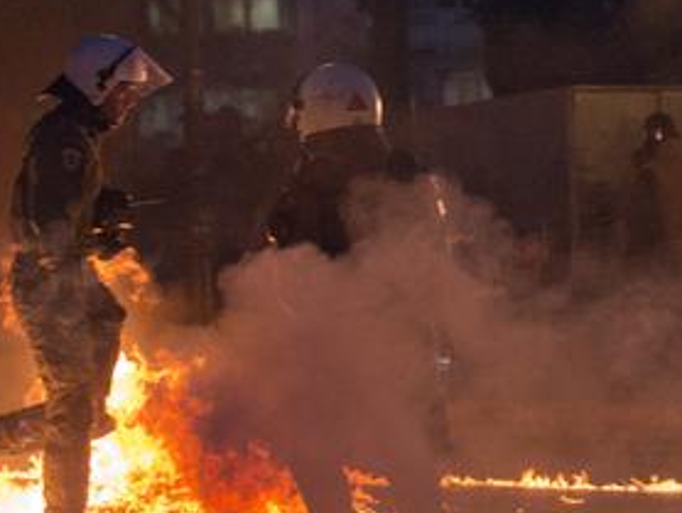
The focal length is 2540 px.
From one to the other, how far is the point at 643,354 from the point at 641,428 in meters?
2.33

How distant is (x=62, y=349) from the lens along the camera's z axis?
931cm

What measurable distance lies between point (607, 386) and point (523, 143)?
33.7ft

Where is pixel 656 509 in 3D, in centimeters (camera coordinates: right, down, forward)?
(149, 119, 1196)

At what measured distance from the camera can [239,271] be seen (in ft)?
28.2

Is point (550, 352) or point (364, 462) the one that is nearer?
point (364, 462)

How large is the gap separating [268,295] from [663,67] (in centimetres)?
2431

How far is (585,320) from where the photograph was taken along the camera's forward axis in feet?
59.5

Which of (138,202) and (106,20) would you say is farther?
(106,20)

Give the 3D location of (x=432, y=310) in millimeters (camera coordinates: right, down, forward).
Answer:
(308, 181, 8488)

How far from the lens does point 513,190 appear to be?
90.9 feet

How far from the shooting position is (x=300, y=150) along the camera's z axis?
345 inches

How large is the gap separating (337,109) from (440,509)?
1.38 m

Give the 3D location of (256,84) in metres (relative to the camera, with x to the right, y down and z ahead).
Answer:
(-2.18, -4.42, 65.50)

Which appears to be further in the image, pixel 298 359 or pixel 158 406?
pixel 158 406

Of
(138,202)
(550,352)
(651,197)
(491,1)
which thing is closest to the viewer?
(138,202)

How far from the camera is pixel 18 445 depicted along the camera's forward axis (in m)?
9.55

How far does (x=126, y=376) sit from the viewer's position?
11.6 meters

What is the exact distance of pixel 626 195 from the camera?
25.9 meters

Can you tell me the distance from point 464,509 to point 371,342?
377 centimetres

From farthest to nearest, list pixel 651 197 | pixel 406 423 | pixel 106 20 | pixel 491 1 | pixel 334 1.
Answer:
pixel 334 1
pixel 106 20
pixel 491 1
pixel 651 197
pixel 406 423

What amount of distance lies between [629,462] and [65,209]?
7.00 meters

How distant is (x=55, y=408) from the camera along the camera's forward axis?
9351mm
